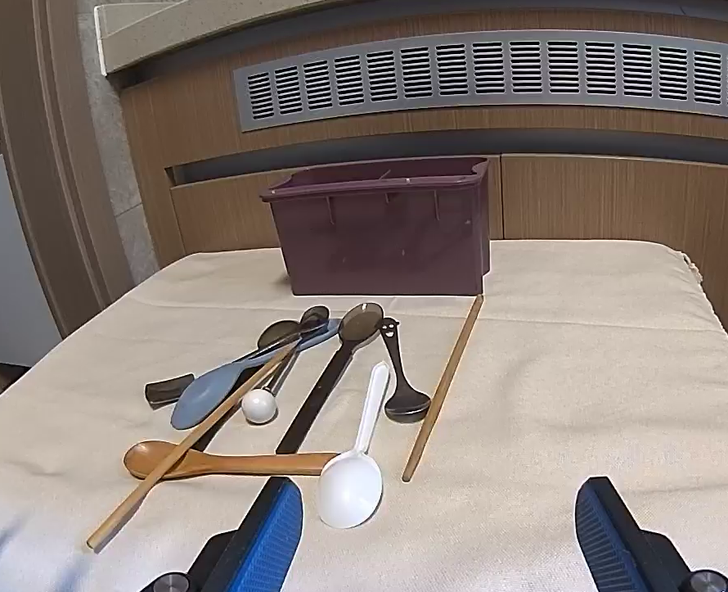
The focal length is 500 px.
(1) Please tell me the depth of the white plastic spoon at (354, 470) as seen from the camera. Give it in millimetres. No need to be exact. Leave out the unit.
Solution: 237
(2) Depth of the blue-grey spoon at (213, 388) from the viewer? Give it in millimetres. No need to be exact. Leave out the unit.
Solution: 324
(3) how far is the wooden spoon at (228, 461) from the spot at (519, 552) in real life
Give it in millimetres. No need to be exact. Leave out the unit.
Solution: 165
(4) Work out whether the wooden spoon at (228, 461) or the purple utensil box at (388, 228) is the more distant one.
Solution: purple utensil box
(5) Find the distance between the spot at (312, 521) and the camera. Give it in millimetres. No need to be exact. Leave out the unit.
Solution: 223
